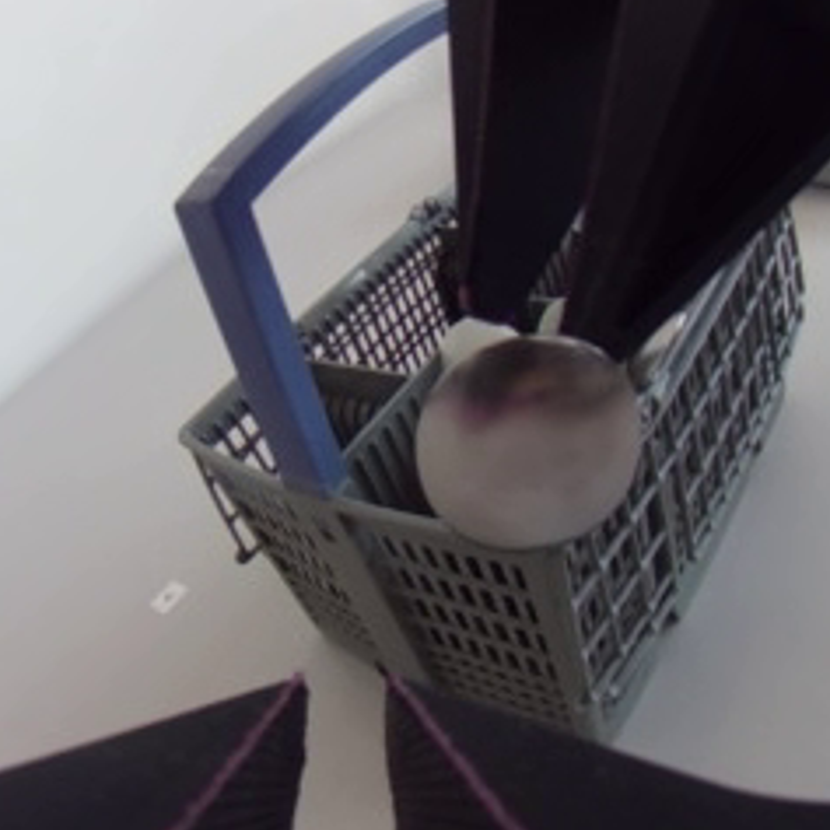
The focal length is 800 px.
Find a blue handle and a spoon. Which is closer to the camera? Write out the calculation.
Blue handle: at (274, 302), depth ~ 18.8 cm
Spoon: at (520, 436), depth ~ 13.0 cm
Compare the depths: 13.0 < 18.8
Closer: spoon
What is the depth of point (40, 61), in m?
0.633
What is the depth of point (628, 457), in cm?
13.4
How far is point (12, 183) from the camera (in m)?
0.650
